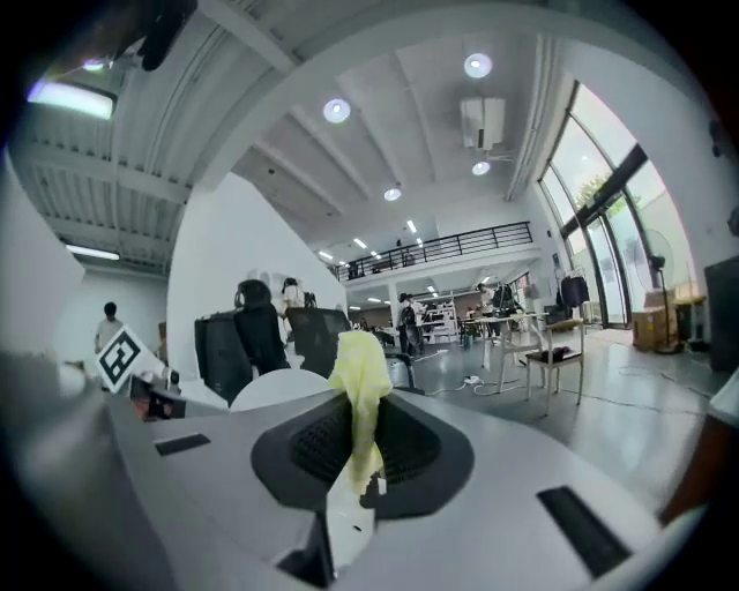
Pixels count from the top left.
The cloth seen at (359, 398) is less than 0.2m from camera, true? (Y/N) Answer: Y.
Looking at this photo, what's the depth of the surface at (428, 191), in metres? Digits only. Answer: 5.27
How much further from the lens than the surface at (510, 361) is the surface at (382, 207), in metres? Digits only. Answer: 3.72
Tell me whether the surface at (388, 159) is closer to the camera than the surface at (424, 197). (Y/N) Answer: Y.
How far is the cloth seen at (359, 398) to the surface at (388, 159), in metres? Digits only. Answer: 5.96
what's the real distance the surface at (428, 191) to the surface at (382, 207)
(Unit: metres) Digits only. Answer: 1.74
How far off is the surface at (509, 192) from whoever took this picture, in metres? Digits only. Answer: 4.11
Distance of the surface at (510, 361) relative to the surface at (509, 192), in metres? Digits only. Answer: 5.35
